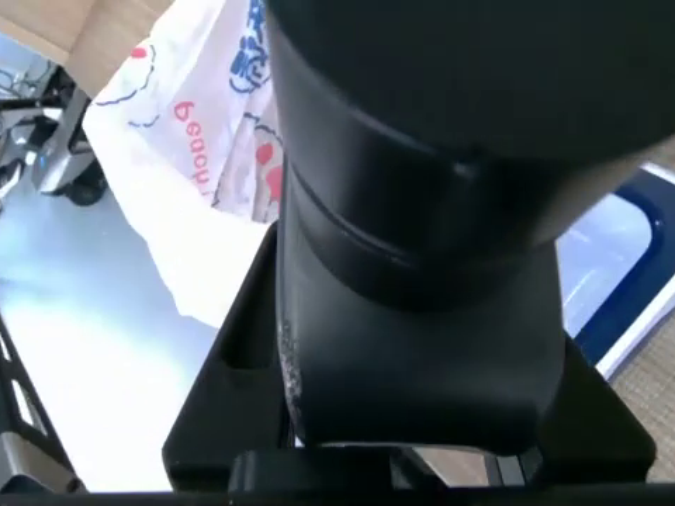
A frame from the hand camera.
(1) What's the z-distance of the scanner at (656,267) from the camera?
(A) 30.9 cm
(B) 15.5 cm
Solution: (B)
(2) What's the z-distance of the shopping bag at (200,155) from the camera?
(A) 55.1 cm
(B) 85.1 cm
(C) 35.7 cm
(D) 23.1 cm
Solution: (C)
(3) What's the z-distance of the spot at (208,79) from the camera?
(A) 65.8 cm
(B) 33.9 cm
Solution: (B)
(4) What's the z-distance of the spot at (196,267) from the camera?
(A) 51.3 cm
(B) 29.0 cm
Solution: (B)
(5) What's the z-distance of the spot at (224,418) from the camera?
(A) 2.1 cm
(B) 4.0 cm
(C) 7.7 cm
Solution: (C)
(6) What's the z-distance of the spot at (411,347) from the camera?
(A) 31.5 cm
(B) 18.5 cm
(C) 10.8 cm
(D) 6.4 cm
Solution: (D)
